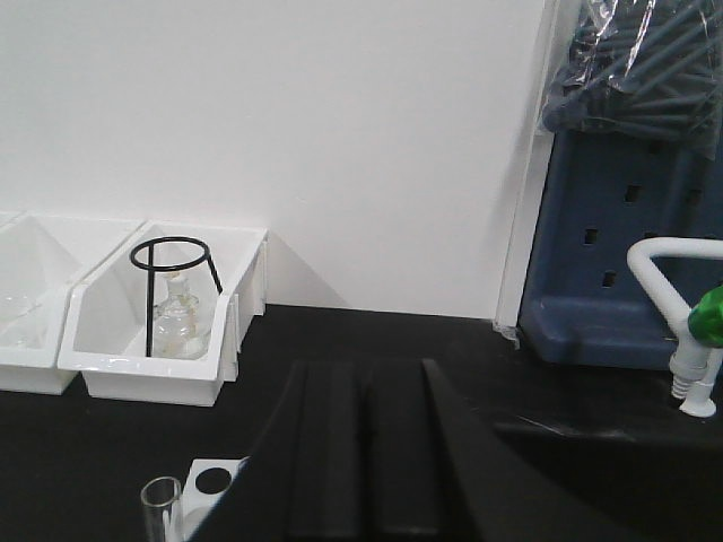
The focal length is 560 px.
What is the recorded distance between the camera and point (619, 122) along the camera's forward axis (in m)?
0.560

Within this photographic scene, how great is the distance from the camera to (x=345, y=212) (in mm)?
709

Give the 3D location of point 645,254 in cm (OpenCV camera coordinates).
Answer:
(25.9, 0.2, 51.6)

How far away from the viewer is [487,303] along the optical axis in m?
0.753

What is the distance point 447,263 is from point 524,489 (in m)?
0.667

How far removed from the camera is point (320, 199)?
703 mm

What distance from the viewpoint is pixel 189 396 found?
57.0cm

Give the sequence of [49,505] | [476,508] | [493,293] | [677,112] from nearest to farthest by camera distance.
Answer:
1. [476,508]
2. [49,505]
3. [677,112]
4. [493,293]

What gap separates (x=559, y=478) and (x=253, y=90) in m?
0.540

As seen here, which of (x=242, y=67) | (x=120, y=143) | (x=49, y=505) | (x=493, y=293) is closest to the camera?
(x=49, y=505)

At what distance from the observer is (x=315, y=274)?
2.458ft

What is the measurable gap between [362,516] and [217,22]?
64.3cm

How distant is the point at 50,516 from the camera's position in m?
0.453

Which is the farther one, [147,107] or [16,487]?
[147,107]

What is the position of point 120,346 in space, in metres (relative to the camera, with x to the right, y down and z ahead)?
(-0.271, 0.105, 0.630)

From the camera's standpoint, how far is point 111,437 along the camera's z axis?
0.532 m

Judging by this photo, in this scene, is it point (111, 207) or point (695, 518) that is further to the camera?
point (111, 207)

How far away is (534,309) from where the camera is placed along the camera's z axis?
0.694 m

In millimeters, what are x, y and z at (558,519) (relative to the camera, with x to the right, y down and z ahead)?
(22, 31, 65)

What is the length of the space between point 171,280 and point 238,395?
14.4 centimetres

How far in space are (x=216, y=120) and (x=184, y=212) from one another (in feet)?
0.429

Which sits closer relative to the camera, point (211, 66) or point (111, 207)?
point (211, 66)

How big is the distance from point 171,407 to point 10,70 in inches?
17.16
